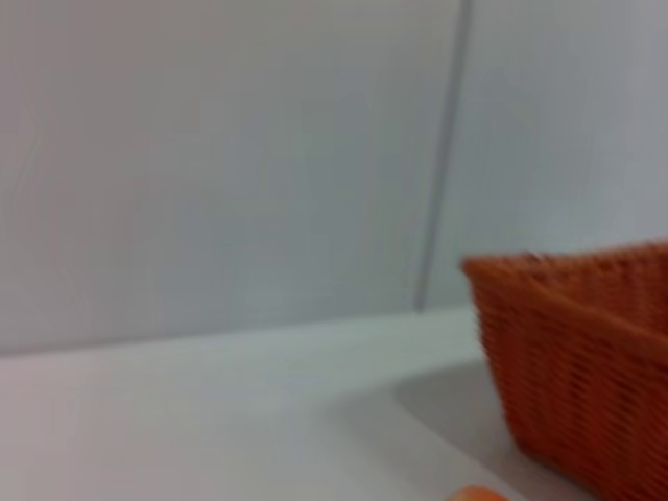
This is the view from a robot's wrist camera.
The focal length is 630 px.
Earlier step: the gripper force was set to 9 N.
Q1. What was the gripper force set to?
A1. The gripper force was set to 9 N.

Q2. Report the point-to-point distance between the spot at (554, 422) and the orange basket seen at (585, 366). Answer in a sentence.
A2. The distance from the spot at (554, 422) to the orange basket seen at (585, 366) is 4.9 cm.

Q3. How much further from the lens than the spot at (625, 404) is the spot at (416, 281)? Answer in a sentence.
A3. How much farther the spot at (416, 281) is than the spot at (625, 404) from the camera: 27.2 cm.

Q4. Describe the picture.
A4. A blurry view shows part of an orange-brown woven basket on a white surface, with pale panels behind it and a small orange thing at the bottom edge.

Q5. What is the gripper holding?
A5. Can't tell; no gripper is clearly visible

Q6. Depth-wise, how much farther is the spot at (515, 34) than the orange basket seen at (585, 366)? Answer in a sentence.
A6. How much farther the spot at (515, 34) is than the orange basket seen at (585, 366) from the camera: 21.2 cm.

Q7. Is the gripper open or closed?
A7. It can't be determined, because the gripper's jaws aren't clearly in view.

